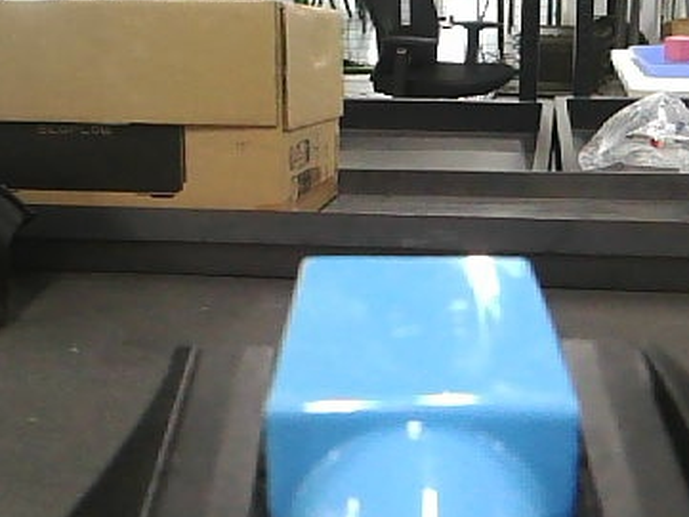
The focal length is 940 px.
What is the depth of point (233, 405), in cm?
9.4
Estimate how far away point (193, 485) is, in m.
0.085
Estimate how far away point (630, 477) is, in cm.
8.6
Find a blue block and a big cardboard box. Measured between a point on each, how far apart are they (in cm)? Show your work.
Blue block: pixel (422, 420), depth: about 8.2 cm
Big cardboard box: pixel (88, 102), depth: about 98.7 cm
Offset in the image plane: about 34.5 cm
Depth offset = 98.7 - 8.2 = 90.5 cm
Distance = sqrt(offset in the image plane^2 + depth offset^2) = sqrt(34.5^2 + 90.5^2) = 96.9 cm
